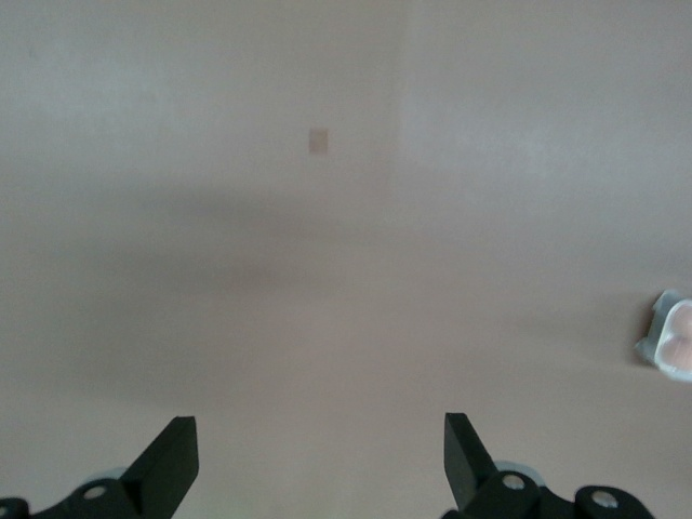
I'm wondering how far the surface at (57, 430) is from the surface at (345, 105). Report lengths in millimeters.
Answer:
Best guess: 661 millimeters.
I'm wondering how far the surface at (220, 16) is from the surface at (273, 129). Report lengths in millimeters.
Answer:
Best guess: 144 millimeters.
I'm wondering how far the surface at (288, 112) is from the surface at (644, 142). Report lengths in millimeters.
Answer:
Best guess: 445 millimeters.
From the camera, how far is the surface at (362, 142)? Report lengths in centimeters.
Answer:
Depth: 53.0 centimeters.
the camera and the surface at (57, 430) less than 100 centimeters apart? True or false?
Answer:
True
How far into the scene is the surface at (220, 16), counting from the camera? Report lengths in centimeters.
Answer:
About 50.3 centimeters from the camera.
